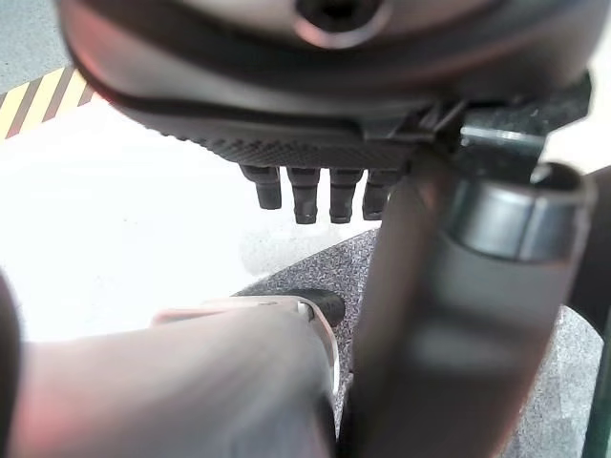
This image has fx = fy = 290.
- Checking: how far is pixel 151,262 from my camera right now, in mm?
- 496 millimeters, roughly.
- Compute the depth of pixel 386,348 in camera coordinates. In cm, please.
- I'd estimate 7.7 centimeters.
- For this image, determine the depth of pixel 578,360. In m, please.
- 0.586 meters from the camera.
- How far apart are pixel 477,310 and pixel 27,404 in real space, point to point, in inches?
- Roughly 4.8 inches.
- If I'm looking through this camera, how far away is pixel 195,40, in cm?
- 4.9 centimeters.
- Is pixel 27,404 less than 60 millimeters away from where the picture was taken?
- no
